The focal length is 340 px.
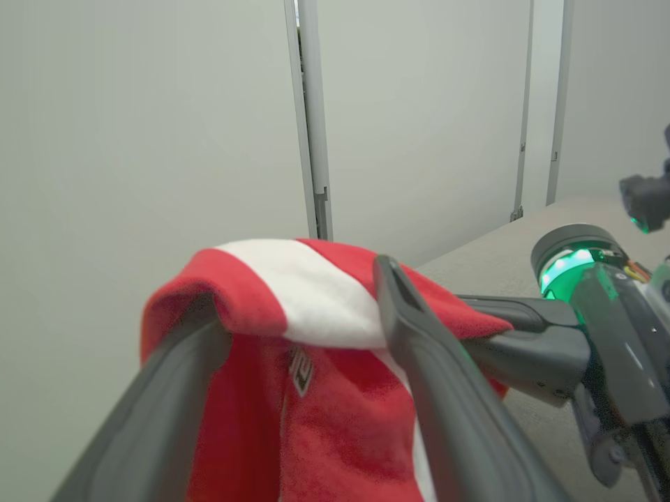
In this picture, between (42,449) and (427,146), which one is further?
(427,146)

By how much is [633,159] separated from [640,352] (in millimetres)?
1342

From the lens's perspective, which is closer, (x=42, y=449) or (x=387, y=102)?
(x=42, y=449)

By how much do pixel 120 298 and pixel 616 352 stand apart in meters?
0.64

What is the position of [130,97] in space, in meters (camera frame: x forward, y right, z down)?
(0.498, -0.316, -0.238)

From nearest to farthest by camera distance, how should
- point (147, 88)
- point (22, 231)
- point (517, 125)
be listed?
point (22, 231) < point (147, 88) < point (517, 125)

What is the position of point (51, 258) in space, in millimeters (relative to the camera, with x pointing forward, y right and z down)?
(479, -423, 11)

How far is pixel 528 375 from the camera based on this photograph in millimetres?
117

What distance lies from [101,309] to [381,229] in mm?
691

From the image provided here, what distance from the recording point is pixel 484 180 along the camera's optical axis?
4.219ft

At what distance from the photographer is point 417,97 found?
3.047 feet

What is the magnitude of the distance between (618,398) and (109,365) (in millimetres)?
682

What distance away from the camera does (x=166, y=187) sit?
0.57 meters

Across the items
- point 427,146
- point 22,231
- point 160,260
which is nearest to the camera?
point 22,231

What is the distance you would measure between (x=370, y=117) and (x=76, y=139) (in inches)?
24.31

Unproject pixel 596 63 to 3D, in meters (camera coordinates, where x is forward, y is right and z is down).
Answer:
(1.089, 0.850, -0.609)

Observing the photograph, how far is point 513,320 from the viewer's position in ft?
0.41

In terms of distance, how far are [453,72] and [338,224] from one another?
590mm

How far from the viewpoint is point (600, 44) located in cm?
106.3

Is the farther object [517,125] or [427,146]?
[517,125]

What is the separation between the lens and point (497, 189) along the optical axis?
4.472ft

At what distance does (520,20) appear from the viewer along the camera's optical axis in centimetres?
117.7

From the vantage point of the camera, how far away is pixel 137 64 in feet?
1.62
